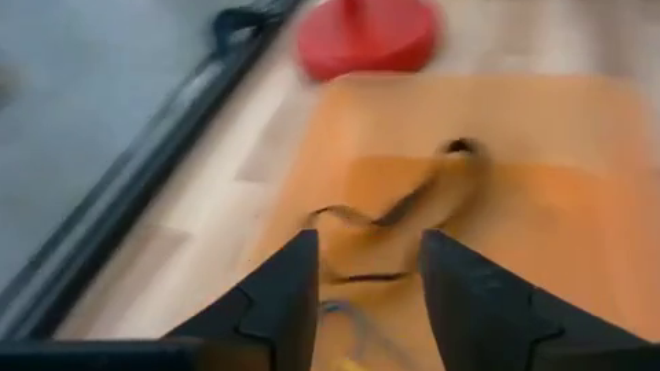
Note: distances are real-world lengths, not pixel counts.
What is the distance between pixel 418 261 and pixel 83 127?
7.047 ft

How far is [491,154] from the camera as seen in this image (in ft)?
1.031

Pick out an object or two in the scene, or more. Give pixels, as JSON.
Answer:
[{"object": "dark band", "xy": [414, 197]}]

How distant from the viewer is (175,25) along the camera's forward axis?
255.8 centimetres

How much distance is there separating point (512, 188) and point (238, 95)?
263 mm

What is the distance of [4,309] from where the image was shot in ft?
4.610

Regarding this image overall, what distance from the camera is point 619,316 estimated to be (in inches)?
8.96

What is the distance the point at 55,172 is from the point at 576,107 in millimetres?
2027

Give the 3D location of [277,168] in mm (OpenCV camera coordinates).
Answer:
(-42, -14, 350)

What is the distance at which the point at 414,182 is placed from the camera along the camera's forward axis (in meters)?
0.311

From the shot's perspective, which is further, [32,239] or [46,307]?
[32,239]

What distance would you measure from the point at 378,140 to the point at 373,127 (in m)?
0.012

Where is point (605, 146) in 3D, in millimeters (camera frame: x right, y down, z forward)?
(186, -26, 297)

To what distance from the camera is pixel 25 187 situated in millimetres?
1814

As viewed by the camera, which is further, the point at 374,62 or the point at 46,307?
the point at 374,62

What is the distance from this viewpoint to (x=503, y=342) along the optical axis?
2.64 inches

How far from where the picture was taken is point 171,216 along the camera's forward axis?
33.7 cm

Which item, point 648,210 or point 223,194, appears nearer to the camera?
point 648,210
